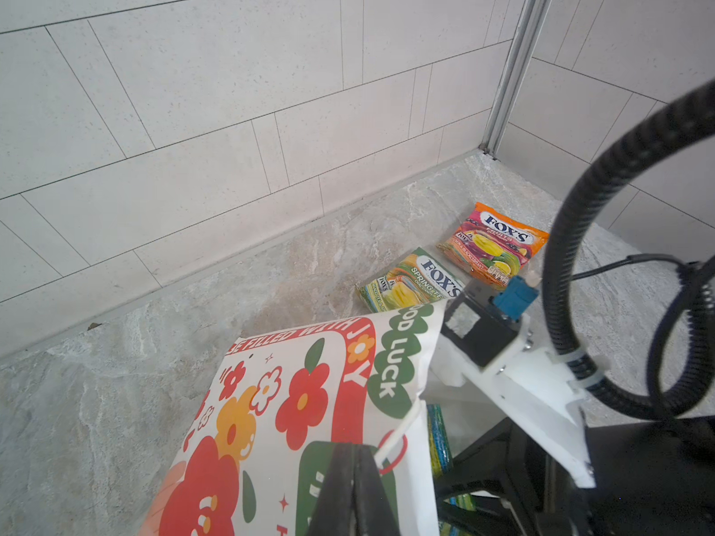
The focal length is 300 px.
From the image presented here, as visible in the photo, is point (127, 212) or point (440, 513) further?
point (127, 212)

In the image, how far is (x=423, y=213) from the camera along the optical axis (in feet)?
2.00

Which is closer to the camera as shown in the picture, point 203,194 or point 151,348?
point 151,348

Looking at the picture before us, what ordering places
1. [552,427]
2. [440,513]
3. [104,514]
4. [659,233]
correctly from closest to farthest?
[552,427] < [440,513] < [104,514] < [659,233]

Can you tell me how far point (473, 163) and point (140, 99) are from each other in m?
0.64

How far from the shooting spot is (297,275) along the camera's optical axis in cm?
51.3

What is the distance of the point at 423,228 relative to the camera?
0.58 meters

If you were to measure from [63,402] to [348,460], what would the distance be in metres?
0.52

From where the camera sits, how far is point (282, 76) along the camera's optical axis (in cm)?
44.2

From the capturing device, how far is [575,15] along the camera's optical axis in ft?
1.86

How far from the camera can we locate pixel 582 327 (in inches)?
17.59

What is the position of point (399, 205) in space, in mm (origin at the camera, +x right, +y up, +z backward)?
(84, 116, -624)

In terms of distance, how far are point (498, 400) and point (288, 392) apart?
11.1 cm

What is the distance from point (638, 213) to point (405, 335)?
67.4cm

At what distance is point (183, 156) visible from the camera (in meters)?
0.43

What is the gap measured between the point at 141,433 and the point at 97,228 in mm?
273

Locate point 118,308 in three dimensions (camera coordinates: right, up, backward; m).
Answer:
(-0.394, -0.062, -0.477)

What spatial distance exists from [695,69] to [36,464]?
40.06 inches

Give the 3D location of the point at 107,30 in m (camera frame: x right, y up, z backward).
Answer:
(-0.263, 0.234, -0.322)

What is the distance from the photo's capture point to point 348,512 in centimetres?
5.9

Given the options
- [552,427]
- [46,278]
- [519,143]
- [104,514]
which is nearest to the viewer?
[552,427]

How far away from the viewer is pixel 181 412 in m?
0.37

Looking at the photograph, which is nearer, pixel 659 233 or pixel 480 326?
pixel 480 326
